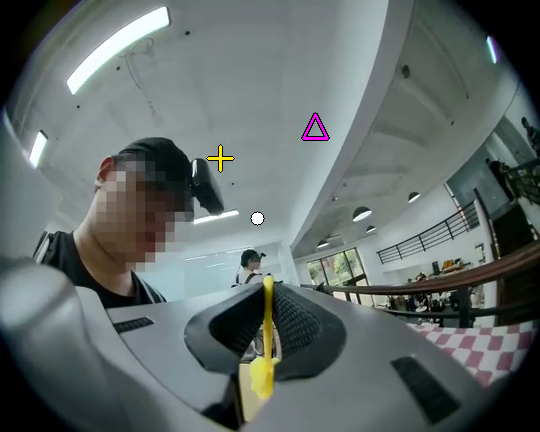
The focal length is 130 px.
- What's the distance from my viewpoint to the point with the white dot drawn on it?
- roughly 3.96 metres
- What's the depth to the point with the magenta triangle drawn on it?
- roughly 1.24 metres
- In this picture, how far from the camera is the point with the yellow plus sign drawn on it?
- roughly 2.41 metres
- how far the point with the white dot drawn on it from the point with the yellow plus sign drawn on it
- roughly 2.09 metres
